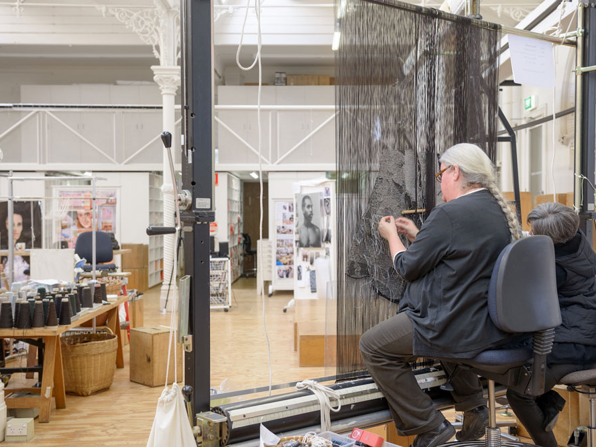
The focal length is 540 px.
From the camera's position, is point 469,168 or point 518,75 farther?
point 518,75

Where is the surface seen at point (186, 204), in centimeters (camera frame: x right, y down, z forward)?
(-36, -6, 173)

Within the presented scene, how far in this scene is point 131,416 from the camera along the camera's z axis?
352 centimetres

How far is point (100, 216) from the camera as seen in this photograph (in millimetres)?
9834

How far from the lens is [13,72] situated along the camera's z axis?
13163mm

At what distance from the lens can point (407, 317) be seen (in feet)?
6.41

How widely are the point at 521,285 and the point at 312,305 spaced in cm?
426

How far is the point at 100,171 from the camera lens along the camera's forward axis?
9787 mm

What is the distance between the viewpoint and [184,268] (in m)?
1.81

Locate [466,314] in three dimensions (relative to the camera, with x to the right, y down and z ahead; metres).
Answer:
(0.58, 0.31, 1.84)

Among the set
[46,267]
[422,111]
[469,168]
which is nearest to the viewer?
[469,168]

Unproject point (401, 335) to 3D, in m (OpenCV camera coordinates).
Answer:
(0.37, 0.40, 1.93)

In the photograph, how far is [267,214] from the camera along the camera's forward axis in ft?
40.3

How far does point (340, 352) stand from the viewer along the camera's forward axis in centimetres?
222

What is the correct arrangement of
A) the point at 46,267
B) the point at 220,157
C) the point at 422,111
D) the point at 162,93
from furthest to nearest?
1. the point at 220,157
2. the point at 162,93
3. the point at 46,267
4. the point at 422,111

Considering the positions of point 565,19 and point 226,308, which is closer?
point 565,19

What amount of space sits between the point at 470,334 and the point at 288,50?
11.0 metres

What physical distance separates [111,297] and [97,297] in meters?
0.35

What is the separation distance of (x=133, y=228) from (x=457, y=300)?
28.6ft

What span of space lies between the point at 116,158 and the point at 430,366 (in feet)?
28.2

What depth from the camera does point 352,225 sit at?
2194 mm

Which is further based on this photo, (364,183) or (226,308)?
(226,308)

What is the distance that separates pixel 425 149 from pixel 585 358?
3.52 ft
